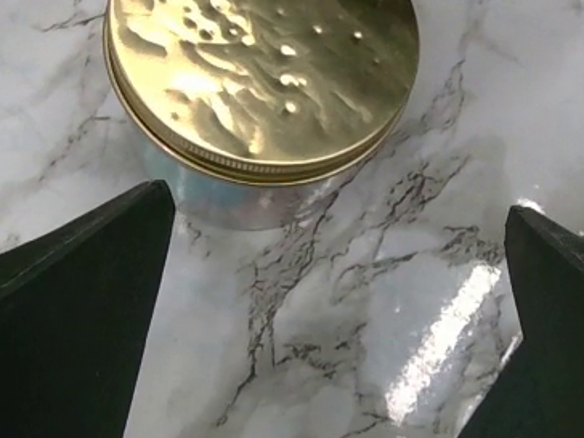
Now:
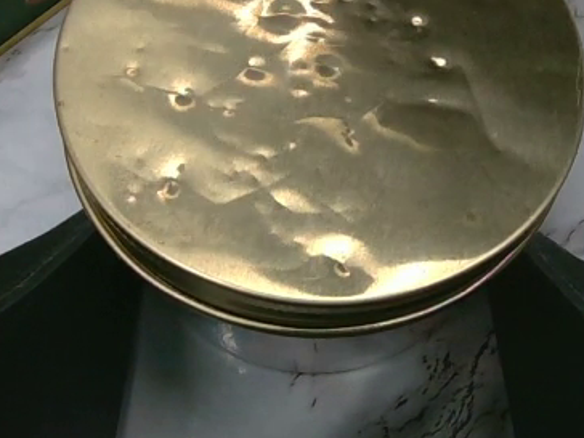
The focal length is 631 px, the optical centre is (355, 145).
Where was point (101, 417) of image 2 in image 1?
on the gripper
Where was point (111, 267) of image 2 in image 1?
on the gripper
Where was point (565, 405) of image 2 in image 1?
on the gripper
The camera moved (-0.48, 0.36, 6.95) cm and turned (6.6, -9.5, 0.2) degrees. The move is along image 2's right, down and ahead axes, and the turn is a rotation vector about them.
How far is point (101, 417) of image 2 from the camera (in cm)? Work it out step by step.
Match in image 1: it moves with the camera, so can't triangulate
Depth: about 10.2 cm
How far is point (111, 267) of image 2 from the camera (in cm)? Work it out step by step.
Match in image 1: it moves with the camera, so can't triangulate
Depth: about 10.8 cm
